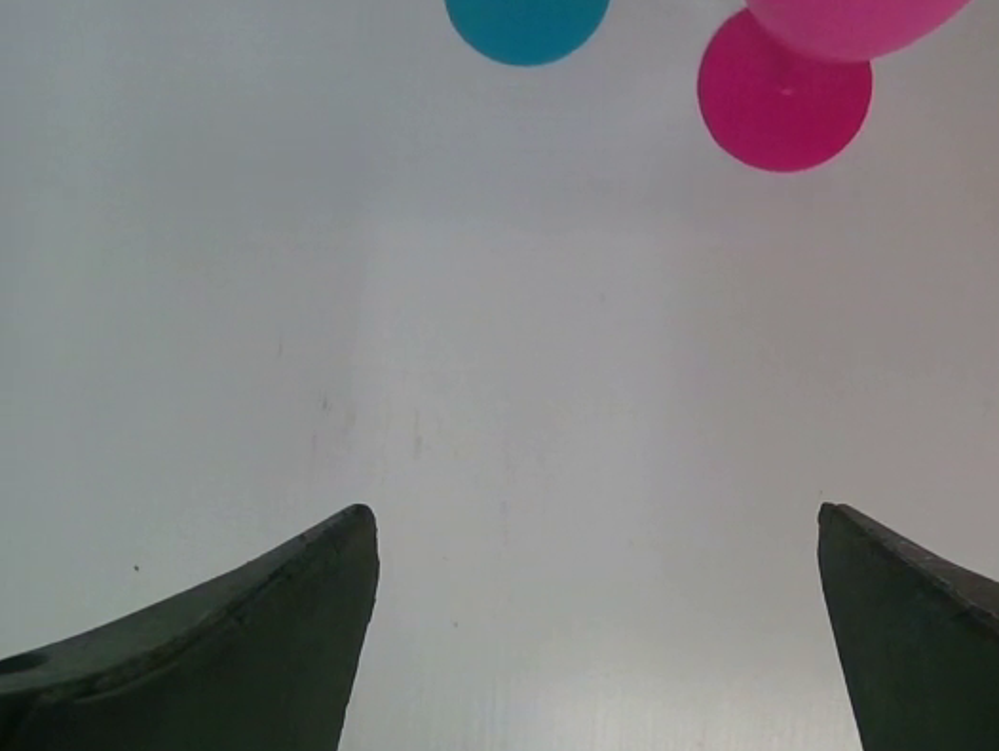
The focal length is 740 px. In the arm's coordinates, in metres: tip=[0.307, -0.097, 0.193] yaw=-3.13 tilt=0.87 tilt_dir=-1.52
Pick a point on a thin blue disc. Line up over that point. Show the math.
Thin blue disc: pixel (523, 19)
Going straight down, the gripper lands at: (623, 468)
Offset right in the image ≈ -0.043 m
Offset up in the image ≈ 0.199 m
Image right, in the arm's axes = (cos(yaw), sin(yaw)) = (cos(-3.13), sin(-3.13)) = (-1.000, -0.012)
Image up, in the arm's axes = (-sin(yaw), cos(yaw)) = (0.012, -1.000)
Move = offset right · image right + offset up · image up = -0.043 · (-1.000, -0.012) + 0.199 · (0.012, -1.000) = (0.045, -0.198) m
Target = tip + move = (0.307, -0.097) + (0.045, -0.198) = (0.352, -0.295) m
Distance to move = √(0.045² + (-0.198)²) = 0.203 m
Lined up before moving (within 0.02 m)? 0.203 ≥ 0.02, so no
